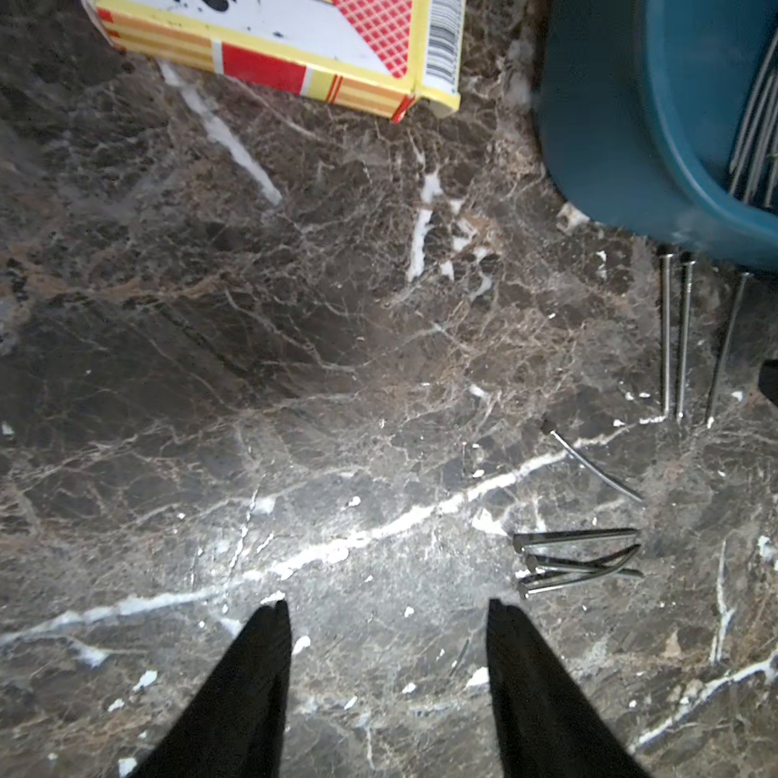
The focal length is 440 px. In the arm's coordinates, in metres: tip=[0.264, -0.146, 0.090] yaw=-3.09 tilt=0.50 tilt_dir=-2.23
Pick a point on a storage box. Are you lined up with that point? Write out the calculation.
Storage box: pixel (369, 55)
Going straight down, the gripper lands at: (324, 500)
Gap right in the picture ~ 0.011 m
Gap up in the picture ~ 0.139 m
Picture right, in the arm's axes = (cos(yaw), sin(yaw)) = (cos(-3.09), sin(-3.09)) = (-0.999, -0.052)
Picture up, in the arm's axes = (-sin(yaw), cos(yaw)) = (0.052, -0.999)
Move = gap right * picture right + gap up * picture up = 0.011 * (-0.999, -0.052) + 0.139 * (0.052, -0.999) = (-0.004, -0.139) m
Goal = tip + move = (0.264, -0.146) + (-0.004, -0.139) = (0.260, -0.285) m
Distance to move = sqrt((-0.004)**2 + (-0.139)**2) = 0.139 m
Lined up (within 0.02 m)? 0.139 >= 0.02, so no
